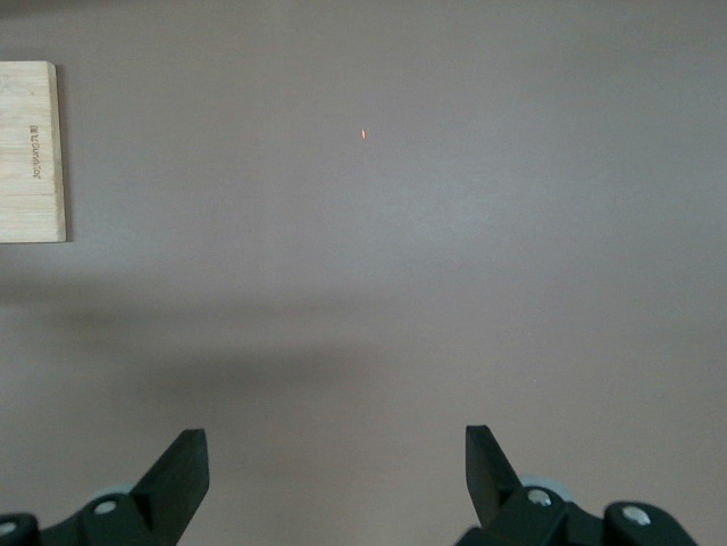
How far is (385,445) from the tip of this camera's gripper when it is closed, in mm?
494

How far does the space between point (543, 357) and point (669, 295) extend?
193 millimetres

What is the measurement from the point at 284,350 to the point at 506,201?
36.8 cm

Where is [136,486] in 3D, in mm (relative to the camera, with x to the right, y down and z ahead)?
(-61, 56, 116)

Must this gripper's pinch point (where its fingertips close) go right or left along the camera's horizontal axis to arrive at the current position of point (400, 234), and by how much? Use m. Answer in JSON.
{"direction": "right", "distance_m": 0.057}

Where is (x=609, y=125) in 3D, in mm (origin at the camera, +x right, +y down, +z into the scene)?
(328, -201, 589)

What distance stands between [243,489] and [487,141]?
0.60m

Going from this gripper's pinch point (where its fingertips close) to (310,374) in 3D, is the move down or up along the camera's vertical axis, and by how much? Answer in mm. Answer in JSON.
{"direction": "down", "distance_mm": 80}

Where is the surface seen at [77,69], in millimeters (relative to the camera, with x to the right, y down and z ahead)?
(-396, -281, 597)

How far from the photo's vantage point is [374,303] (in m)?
0.61

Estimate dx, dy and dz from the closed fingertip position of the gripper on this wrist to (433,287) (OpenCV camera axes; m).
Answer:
(0.103, -0.043, 0.443)

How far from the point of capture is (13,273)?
0.61 meters

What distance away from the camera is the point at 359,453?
24.52 inches

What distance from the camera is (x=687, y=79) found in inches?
22.97

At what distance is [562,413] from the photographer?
2.014 ft

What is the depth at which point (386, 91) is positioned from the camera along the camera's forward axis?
1.941 feet

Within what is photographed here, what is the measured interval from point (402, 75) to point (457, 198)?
181mm

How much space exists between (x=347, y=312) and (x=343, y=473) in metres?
0.23

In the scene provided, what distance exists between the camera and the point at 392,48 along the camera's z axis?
0.59 metres

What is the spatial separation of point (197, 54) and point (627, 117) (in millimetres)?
590

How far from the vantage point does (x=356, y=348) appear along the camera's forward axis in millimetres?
614

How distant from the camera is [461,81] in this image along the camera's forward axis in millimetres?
589

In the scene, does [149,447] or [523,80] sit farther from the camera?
[149,447]
